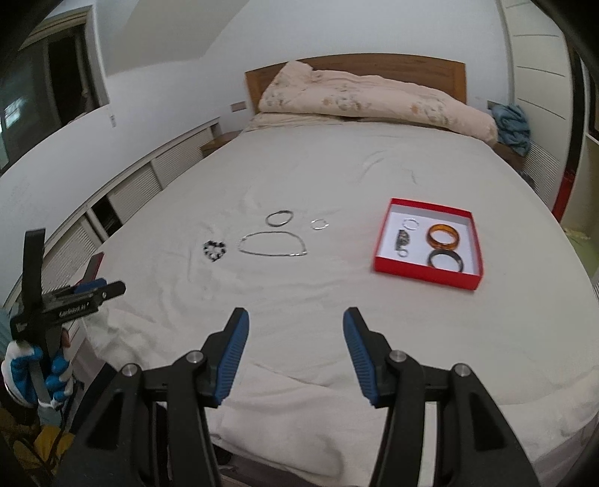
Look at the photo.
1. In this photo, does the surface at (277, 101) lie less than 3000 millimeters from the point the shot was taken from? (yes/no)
Yes.
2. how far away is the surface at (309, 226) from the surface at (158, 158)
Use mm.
1627 millimeters.
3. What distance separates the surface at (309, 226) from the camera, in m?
0.537 meters.
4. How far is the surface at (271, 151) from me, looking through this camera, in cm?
105.5 centimeters.
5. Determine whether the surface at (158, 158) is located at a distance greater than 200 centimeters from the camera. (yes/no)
No.
